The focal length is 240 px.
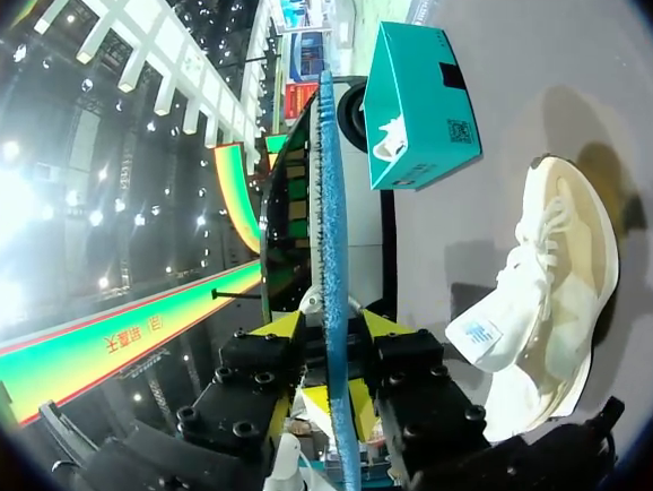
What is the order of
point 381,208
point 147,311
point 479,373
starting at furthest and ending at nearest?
point 147,311 > point 381,208 > point 479,373

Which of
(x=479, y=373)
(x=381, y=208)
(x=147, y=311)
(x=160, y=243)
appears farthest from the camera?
(x=160, y=243)

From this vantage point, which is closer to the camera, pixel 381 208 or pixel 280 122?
pixel 381 208

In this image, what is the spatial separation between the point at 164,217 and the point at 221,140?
126.63 inches

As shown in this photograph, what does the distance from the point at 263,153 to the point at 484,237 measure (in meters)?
7.022

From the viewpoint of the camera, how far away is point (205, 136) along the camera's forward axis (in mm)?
6220

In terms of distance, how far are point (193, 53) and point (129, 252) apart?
19.715 ft

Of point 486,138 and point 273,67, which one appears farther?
point 273,67

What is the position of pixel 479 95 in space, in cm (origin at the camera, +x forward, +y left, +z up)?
(27.5, -25.2, 23.9)

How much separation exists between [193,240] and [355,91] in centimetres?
590.4

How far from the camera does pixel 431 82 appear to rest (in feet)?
1.006

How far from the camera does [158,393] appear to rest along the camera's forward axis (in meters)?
4.257

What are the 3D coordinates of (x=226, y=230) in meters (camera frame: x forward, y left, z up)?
(6.978, 3.097, 0.433)

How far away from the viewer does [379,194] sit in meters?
2.614

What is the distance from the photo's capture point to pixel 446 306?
19.58 inches

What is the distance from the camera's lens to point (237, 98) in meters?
6.586

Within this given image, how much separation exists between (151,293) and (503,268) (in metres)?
6.526

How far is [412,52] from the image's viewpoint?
30.4 centimetres

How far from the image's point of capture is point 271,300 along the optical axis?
9.134 feet

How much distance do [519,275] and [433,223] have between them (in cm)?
43.7

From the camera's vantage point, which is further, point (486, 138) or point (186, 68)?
point (186, 68)

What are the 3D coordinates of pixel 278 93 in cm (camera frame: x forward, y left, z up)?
(661.1, 161.5, 493.6)

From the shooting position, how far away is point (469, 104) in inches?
12.10
